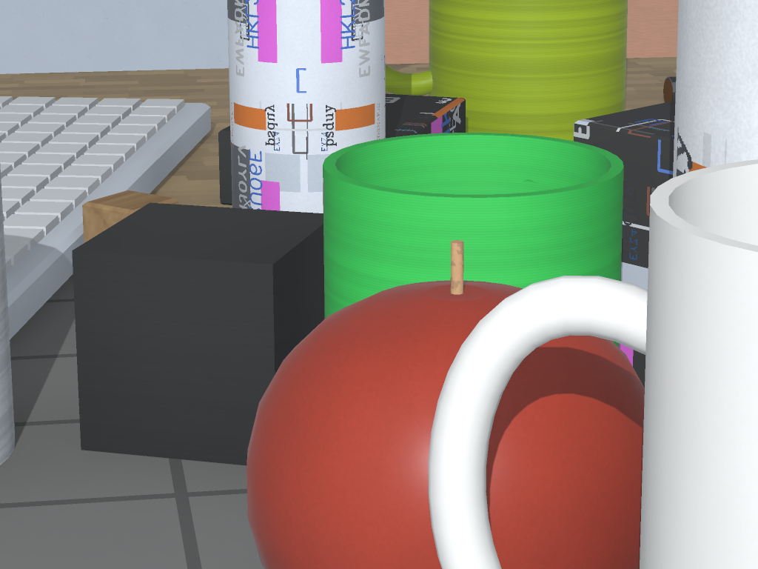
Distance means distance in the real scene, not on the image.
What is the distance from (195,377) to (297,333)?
30 millimetres

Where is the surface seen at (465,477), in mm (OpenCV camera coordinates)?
(15, 33, 367)

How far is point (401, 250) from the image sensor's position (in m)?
0.49

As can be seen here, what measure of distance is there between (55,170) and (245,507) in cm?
30.8

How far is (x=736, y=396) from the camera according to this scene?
32.5 cm

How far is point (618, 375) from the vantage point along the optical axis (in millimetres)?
411

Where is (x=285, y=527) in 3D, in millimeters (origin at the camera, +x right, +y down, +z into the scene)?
(-18, 46, 405)

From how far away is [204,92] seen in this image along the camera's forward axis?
1.05 meters

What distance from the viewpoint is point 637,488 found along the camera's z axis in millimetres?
404

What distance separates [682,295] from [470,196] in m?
0.16

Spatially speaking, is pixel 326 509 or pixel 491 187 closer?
pixel 326 509

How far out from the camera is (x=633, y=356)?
1.947ft

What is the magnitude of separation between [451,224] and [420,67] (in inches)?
24.81

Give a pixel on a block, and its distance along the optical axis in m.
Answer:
(190, 325), 0.541 m

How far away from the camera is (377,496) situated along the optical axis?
15.40 inches

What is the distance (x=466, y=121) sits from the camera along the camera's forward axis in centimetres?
90.8

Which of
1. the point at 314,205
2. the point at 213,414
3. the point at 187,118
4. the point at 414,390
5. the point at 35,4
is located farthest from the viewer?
the point at 35,4

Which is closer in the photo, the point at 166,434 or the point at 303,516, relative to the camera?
the point at 303,516
